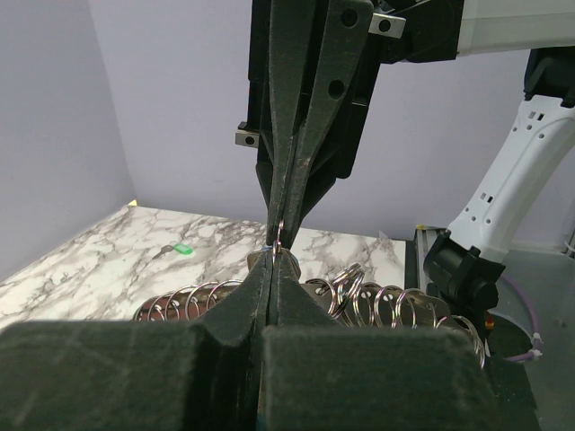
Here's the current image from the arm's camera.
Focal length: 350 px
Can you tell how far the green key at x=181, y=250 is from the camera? about 28.7 inches
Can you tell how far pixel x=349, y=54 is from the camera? about 6.6 inches
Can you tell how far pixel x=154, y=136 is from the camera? about 34.2 inches
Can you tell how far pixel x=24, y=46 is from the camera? about 24.9 inches
